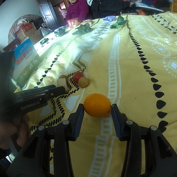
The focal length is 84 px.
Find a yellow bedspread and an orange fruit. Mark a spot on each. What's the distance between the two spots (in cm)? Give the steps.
Yellow bedspread: pixel (145, 84), depth ≈ 13.5 cm
Orange fruit: pixel (97, 104), depth ≈ 9.9 cm
Offset across the image ≈ 9.3 cm
Depth offset = 13.5 − 9.9 = 3.6 cm
Straight-line distance = √(offset across the image² + depth offset²) = √(9.3² + 3.6²) = 10.0 cm
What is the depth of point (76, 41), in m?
0.352
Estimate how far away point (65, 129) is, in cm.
6.6
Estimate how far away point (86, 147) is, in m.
0.101
